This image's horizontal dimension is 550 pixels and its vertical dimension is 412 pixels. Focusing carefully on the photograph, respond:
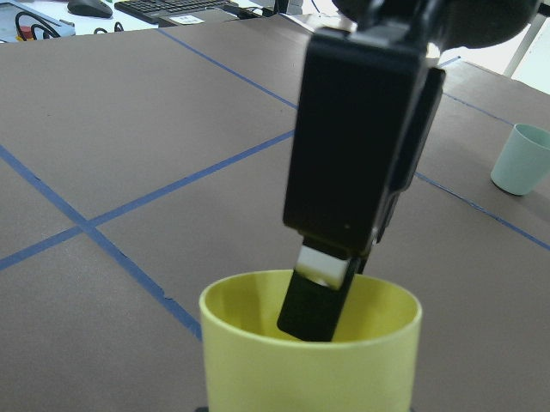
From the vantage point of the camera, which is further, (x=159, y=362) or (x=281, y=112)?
(x=281, y=112)

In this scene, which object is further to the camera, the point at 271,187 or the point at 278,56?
the point at 278,56

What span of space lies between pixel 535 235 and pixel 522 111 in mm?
517

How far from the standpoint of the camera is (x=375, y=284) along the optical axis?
0.15 meters

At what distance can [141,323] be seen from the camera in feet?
0.97

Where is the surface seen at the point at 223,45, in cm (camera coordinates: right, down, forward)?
(-10.2, -31.8, 78.2)

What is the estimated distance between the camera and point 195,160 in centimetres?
47.1

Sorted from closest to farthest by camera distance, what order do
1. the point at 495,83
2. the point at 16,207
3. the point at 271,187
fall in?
the point at 16,207 < the point at 271,187 < the point at 495,83

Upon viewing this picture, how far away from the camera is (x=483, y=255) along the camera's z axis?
458mm

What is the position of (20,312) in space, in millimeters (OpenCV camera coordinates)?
(-180, 74, 281)

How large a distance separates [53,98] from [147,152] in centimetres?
15.7

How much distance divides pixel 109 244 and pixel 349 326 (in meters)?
0.26

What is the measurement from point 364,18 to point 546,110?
106.7cm

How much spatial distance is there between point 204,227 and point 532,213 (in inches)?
18.22

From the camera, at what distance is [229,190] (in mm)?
442

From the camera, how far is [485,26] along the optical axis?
0.438 feet

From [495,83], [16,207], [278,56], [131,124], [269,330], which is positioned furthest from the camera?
[495,83]

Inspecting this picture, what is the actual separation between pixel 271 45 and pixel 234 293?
2.600 feet

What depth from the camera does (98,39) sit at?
2.204 ft

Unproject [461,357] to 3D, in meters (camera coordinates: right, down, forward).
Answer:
(0.159, 0.128, 0.340)

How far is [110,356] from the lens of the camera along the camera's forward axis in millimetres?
272

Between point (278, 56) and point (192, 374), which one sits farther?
point (278, 56)

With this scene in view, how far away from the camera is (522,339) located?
37.2cm
